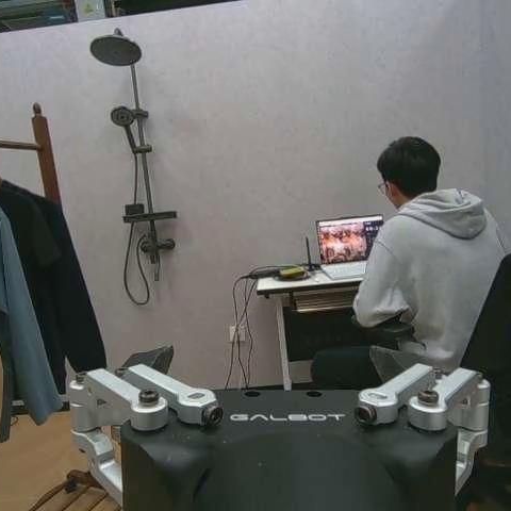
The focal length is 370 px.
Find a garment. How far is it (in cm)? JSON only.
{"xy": [435, 256], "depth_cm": 106.8}
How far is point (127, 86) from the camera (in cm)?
198.2
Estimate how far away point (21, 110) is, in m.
2.009
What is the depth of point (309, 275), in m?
1.769
